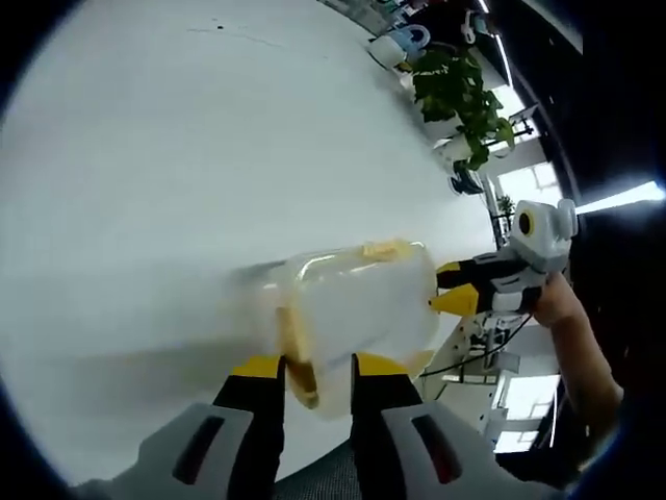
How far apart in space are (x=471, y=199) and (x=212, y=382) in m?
1.09

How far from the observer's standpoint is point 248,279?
0.17 meters

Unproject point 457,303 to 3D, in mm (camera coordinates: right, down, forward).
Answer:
(123, 49, 178)

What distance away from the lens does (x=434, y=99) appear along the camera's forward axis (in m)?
0.44

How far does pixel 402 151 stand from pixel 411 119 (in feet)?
0.70

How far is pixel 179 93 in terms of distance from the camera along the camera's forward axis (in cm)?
13.4

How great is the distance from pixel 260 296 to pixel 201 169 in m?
0.12

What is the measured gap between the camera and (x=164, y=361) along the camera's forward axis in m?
0.11

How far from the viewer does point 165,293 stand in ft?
0.40

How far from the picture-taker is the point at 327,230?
0.744ft

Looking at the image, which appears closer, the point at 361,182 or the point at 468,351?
the point at 361,182

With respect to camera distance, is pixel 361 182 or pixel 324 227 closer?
pixel 324 227

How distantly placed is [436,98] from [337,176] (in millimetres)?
461

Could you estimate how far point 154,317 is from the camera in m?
0.11

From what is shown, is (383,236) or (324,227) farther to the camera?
(383,236)

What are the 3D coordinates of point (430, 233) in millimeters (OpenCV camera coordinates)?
(205, -36, 406)

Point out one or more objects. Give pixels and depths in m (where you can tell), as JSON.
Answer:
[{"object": "clear plastic container", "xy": [359, 302]}, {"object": "yellow latch", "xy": [299, 359], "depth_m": 0.104}, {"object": "white table", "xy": [156, 156], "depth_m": 0.123}]

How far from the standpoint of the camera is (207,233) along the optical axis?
14.8cm
